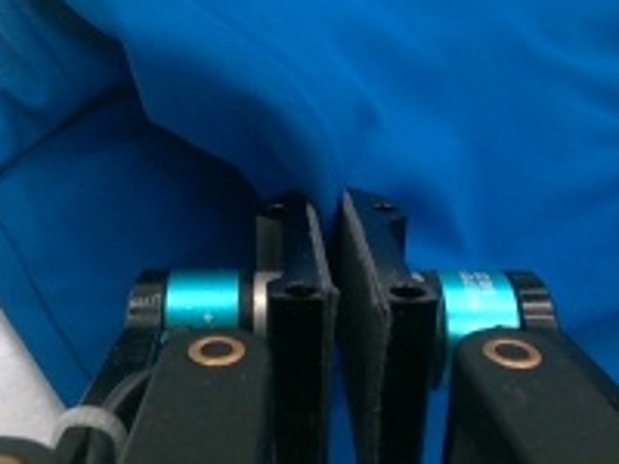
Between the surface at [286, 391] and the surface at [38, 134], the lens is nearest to the surface at [286, 391].
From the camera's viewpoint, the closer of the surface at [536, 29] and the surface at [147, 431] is the surface at [147, 431].
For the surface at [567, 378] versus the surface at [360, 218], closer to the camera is the surface at [567, 378].
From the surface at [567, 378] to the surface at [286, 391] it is 0.03 metres.
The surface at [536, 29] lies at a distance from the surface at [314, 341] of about 0.13 metres.
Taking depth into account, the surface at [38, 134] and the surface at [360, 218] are 0.06 metres apart.
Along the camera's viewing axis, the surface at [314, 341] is 0.08 metres out.
